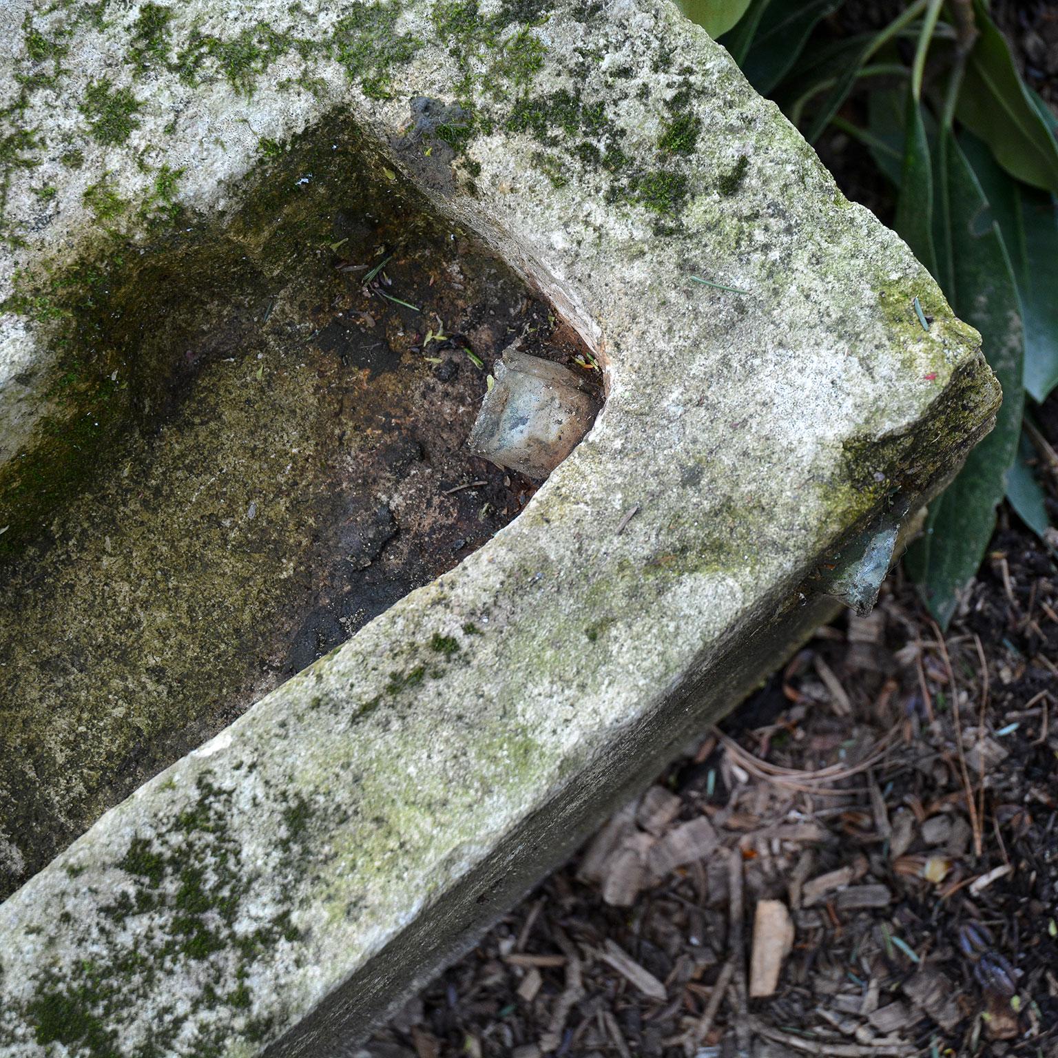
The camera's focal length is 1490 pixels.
Prompt: Could you estimate how far the point at <21, 201> is from the camera? A rough figure will do.
Response: 43 centimeters

Prompt: Could you estimate how far the green plant leaf at <1005, 357> is from the camera? A rough figure will do.
Response: 58 centimeters

Prompt: Could you estimate how far the point at <179, 493> is from the camera? A rough figure will do.
Response: 48 centimeters

Prompt: Could you estimate how far the point at <990, 685> is from the camera? A rough figure will do.
Response: 60 centimeters

Prompt: Could you estimate how far the point at <991, 861> is from the camera? A rough figure will do.
Response: 58 centimeters

Prompt: How far off is the green plant leaf at <1005, 357> from the point at <21, 201>? A rough figure will do.
Response: 36 centimeters

